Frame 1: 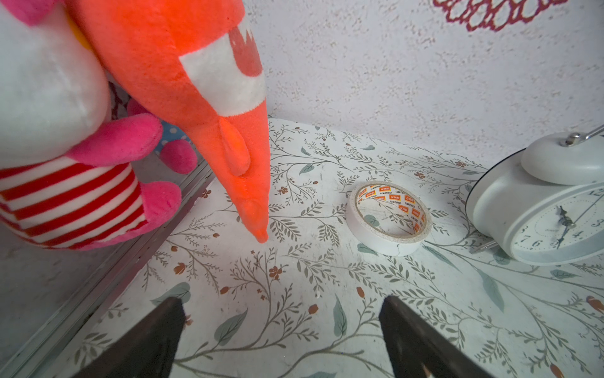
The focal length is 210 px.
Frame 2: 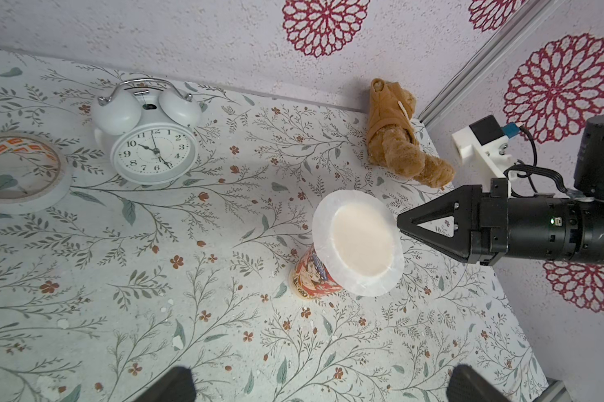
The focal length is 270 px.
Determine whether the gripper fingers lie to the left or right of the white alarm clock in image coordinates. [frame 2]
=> Right
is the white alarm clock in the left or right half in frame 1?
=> Right
